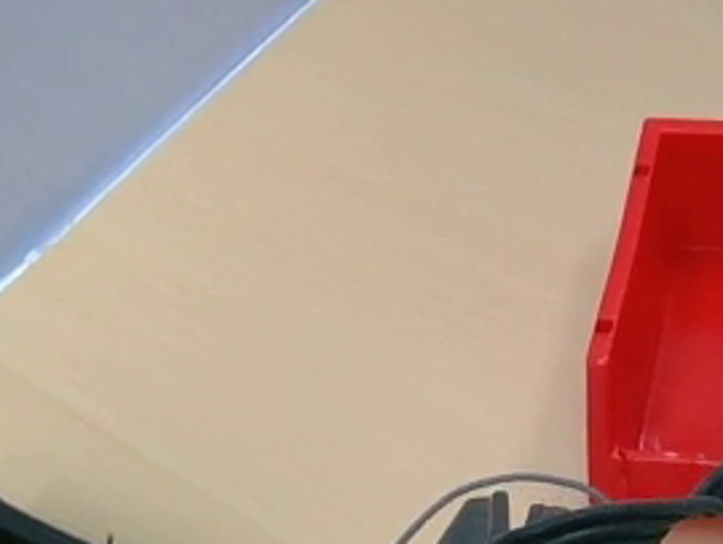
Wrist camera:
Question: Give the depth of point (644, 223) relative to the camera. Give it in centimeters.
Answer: 44.6cm

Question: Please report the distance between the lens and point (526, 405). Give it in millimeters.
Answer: 492mm

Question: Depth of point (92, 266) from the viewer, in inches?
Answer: 25.7in

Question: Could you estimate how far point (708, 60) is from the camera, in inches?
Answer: 24.3in

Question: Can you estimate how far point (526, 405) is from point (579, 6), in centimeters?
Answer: 30.9cm

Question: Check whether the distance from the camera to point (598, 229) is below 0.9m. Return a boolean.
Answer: true

